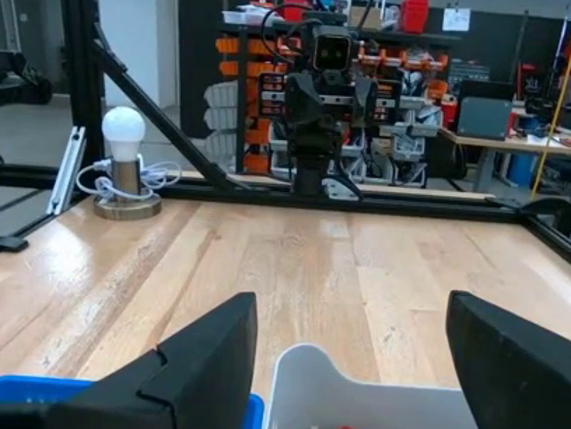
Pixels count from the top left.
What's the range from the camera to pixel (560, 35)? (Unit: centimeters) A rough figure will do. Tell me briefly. The distance from the camera to pixel (560, 35) is 449 centimeters.
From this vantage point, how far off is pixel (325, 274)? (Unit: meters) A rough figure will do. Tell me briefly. The z-distance from the camera to pixel (325, 274) is 0.53 meters.
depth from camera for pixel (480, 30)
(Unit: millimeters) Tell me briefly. In camera coordinates, pixel (480, 30) has a depth of 4544 millimeters.
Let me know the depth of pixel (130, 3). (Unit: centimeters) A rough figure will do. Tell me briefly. From the viewpoint of this photo, pixel (130, 3) is 506 centimeters away.
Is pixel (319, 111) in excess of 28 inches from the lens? no
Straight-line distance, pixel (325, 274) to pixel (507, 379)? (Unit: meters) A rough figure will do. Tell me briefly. As the crow flies, pixel (325, 274) to pixel (507, 379) is 0.46 meters.
